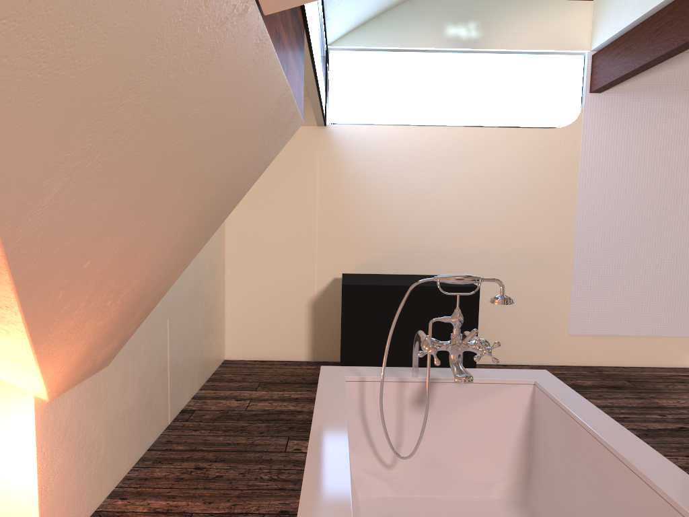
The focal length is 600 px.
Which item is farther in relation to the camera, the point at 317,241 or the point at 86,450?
the point at 317,241

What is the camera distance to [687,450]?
3145 mm

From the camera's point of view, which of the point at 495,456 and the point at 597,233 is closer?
the point at 495,456

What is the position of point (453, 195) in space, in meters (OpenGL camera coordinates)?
(0.88, 0.70, -4.78)

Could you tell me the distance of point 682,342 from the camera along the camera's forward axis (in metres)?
4.93

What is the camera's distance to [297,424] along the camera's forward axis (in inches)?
135

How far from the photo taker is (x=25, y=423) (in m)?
1.89

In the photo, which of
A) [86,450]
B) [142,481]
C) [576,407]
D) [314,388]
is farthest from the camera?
[314,388]

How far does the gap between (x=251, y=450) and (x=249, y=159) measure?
1655 mm

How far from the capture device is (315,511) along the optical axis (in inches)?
42.1

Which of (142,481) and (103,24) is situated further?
(142,481)

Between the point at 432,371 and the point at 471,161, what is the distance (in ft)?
10.1

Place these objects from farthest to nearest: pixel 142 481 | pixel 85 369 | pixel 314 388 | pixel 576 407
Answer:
pixel 314 388 → pixel 142 481 → pixel 85 369 → pixel 576 407

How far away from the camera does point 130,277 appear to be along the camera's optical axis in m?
1.70

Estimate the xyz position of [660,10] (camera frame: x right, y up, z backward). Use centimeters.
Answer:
(196, 168, -369)

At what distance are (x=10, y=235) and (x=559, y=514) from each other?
1537 millimetres

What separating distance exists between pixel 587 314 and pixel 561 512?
3532 mm

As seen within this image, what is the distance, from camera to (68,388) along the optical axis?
209cm

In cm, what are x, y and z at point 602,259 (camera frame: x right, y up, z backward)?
(209, 19, -484)

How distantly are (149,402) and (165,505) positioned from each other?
0.70 m

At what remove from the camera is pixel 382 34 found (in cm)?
470

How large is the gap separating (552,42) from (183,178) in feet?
13.6

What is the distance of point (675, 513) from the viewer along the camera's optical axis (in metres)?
1.13
